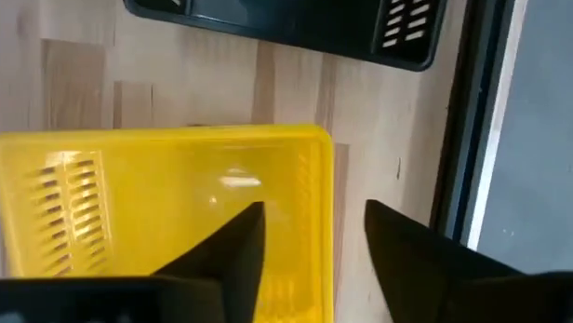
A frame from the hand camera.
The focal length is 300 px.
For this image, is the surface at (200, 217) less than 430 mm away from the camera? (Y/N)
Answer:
Y
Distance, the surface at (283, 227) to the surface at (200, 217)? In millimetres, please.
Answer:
Just about 57 mm.
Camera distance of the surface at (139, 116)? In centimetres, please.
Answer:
About 19.8 cm.
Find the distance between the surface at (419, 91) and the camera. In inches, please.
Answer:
It's roughly 8.4 in from the lens.
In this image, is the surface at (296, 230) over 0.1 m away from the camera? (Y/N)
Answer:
Y
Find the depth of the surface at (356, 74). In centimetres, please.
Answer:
Close to 20.8 cm.
